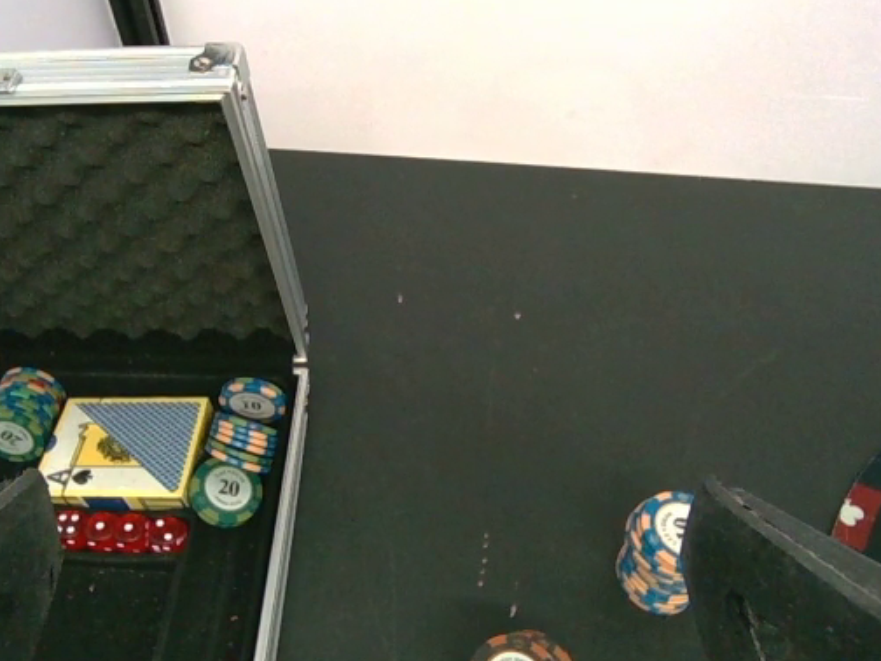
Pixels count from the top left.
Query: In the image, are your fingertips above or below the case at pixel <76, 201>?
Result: The fingertips appear below the case at pixel <76, 201> in the image.
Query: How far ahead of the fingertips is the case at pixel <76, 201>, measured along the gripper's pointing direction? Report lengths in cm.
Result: Around 24 centimeters forward.
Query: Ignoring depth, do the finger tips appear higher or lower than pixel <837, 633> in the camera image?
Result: In the camera image, the finger tips appear higher than pixel <837, 633>.
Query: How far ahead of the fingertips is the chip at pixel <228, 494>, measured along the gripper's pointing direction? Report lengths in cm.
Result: Around 21 centimeters forward.
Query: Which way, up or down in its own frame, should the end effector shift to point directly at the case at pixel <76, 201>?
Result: Move down.
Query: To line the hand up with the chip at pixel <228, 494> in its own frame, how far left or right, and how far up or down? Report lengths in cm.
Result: Shift 8 centimeters to the left and 19 centimeters down.
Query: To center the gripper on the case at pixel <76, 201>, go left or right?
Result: Left for the case at pixel <76, 201>.
